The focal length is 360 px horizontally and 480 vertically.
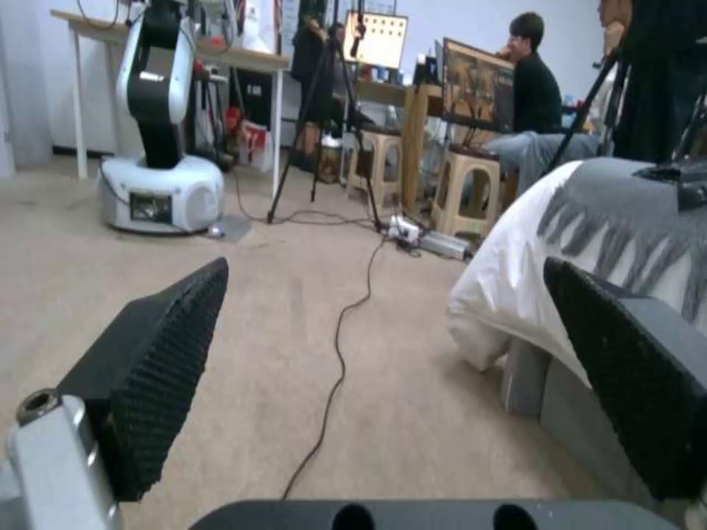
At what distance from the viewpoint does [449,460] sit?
81.6 centimetres

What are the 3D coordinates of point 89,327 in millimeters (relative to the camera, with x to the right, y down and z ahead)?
(-763, 136, 1023)

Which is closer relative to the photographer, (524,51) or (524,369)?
(524,369)

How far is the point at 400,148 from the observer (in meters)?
2.924

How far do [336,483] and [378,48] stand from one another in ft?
9.715

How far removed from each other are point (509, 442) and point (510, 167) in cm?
170.5

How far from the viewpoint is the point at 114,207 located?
1608 millimetres

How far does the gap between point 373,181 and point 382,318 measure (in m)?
1.560

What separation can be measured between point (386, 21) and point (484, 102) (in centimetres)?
132.0

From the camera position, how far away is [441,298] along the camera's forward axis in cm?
154.7

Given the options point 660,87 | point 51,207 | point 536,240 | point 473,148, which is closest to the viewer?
point 536,240

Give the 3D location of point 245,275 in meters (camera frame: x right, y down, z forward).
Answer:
(-0.441, 0.035, 1.447)

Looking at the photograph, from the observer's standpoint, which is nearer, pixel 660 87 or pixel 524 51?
pixel 660 87

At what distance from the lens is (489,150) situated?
230.9 centimetres

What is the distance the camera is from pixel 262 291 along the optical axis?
1346 mm

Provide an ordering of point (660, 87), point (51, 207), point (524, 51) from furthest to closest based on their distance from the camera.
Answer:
point (524, 51)
point (51, 207)
point (660, 87)

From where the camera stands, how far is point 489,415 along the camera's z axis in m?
0.969

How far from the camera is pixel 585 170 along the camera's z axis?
77.3cm

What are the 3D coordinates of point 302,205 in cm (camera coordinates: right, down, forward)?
(-36.5, -30.4, 249.2)

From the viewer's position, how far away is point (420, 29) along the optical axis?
157.27 inches

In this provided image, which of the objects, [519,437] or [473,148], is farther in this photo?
[473,148]

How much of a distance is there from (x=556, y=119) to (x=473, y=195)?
2.277 feet

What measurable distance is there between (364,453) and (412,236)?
1.375 metres
